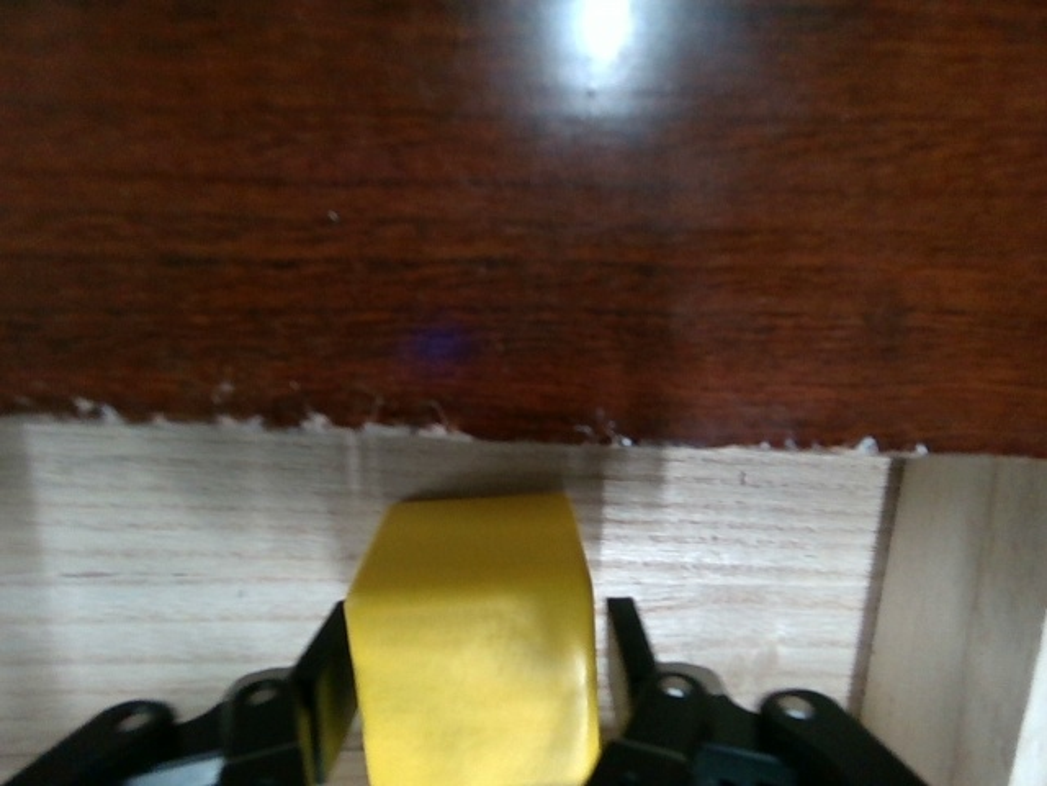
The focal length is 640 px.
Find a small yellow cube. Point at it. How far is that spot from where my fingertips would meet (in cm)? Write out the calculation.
Where the fingertips would meet: pixel (485, 626), depth: about 16.4 cm
Small yellow cube: pixel (476, 629), depth: about 12.1 cm
Ahead = object depth - fingertip depth = 12.1 - 16.4 = -4.3 cm
Right of the fingertips: about 0.1 cm
Down from the fingertips: about -1.5 cm
Total distance = sqrt(ahead^2 + right^2 + down^2) = sqrt((-4.3)^2 + 0.1^2 + (-1.5)^2) = 4.6 cm
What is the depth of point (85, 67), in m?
0.078
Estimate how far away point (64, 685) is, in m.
0.178
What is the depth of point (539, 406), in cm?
8.5
